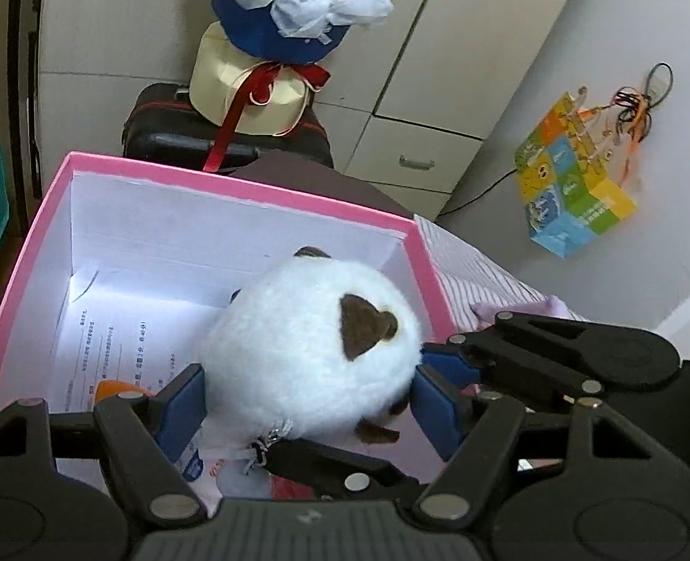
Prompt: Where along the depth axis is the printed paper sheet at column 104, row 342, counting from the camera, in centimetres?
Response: 25.4 centimetres.

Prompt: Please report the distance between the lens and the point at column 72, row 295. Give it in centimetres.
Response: 25.7 centimetres.

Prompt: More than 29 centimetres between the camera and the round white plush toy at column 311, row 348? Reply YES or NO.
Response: NO.

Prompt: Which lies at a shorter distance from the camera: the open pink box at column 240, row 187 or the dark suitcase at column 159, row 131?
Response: The open pink box.

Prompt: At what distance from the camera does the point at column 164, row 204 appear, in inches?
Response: 9.2 inches.

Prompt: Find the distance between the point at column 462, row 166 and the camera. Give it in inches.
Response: 46.7 inches.

